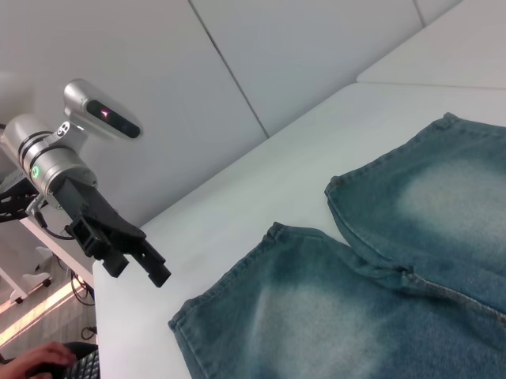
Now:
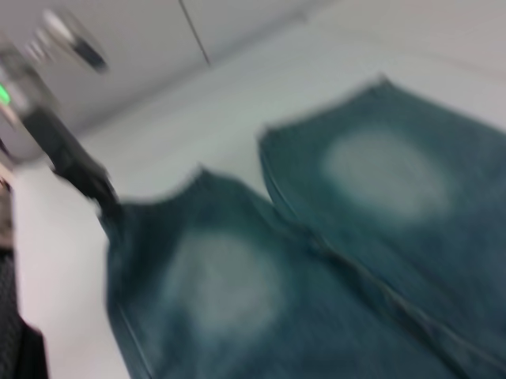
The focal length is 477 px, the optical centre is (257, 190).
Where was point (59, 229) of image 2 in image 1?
[138, 304]
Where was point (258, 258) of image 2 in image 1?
[346, 305]
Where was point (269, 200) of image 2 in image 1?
[347, 245]
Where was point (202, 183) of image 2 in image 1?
[277, 238]
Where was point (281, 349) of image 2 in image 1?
out of view
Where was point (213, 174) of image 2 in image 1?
[284, 230]
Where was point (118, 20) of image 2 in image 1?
[179, 103]
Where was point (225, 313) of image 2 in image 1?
[319, 368]
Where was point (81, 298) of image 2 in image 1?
[165, 370]
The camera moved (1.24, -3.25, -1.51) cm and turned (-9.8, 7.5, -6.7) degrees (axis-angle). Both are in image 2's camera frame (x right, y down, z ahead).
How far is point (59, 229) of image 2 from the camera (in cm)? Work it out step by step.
In image 1: (138, 304)
Lens distortion: small
Corrected for the turn = (138, 304) rotated by (9.8, -7.5, 6.7) degrees = (65, 205)
Shift in y = 205 - 229 = -24 px
Pixels from centre = 205 - 190 = 15 px
Depth = (focal length · move down - pixels from centre · move ahead) / shift = (477 · (-3.25) - 15 · (-1.51)) / (-24) = (-1550.25 - (-22.65)) / (-24) = -1527.6 / (-24) = 63.6 cm
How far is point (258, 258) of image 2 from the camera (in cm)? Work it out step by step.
In image 1: (346, 305)
Lens distortion: small
Corrected for the turn = (346, 305) rotated by (9.8, -7.5, 6.7) degrees = (272, 226)
Shift in y = 226 - 258 = -32 px
Pixels from centre = 226 - 190 = 36 px
Depth = (focal length · move down - pixels from centre · move ahead) / shift = (477 · (-3.25) - 36 · (-1.51)) / (-32) = (-1550.25 - (-54.36)) / (-32) = -1495.89 / (-32) = 46.7 cm
